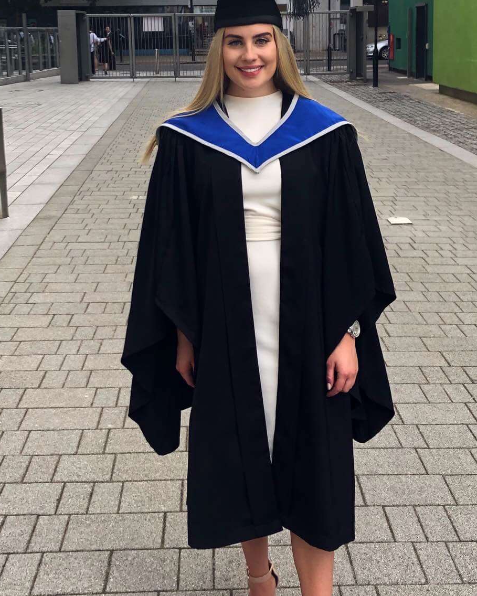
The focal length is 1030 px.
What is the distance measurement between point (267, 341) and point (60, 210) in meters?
7.25

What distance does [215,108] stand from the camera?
8.76 feet

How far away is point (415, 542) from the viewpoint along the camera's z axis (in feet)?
11.3

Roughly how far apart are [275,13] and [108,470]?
2.07 m

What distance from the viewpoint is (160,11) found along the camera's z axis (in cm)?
5861

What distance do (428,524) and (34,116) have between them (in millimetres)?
16473

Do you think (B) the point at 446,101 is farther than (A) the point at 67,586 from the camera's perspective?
Yes

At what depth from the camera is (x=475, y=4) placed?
20573mm

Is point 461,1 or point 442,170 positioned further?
point 461,1

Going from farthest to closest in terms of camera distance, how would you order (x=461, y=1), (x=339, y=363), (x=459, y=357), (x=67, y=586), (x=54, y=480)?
(x=461, y=1) → (x=459, y=357) → (x=54, y=480) → (x=67, y=586) → (x=339, y=363)

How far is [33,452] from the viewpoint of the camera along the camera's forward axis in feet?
13.9

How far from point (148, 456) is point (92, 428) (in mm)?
394

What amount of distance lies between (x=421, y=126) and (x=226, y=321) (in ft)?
50.0

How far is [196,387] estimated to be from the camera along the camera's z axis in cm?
270

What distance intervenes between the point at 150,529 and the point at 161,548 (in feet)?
0.46

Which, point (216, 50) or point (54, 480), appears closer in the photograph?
point (216, 50)

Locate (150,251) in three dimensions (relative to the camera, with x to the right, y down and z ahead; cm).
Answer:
(-23, -12, 269)

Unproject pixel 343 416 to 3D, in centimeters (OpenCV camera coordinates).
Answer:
(28, 31, 270)

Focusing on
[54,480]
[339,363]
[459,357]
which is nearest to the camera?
[339,363]

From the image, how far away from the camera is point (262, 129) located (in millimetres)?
2620

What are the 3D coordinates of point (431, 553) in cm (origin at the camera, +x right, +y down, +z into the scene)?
(63, 84, 338)

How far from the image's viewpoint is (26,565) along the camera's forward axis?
11.0 ft

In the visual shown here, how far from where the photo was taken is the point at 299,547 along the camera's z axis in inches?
107
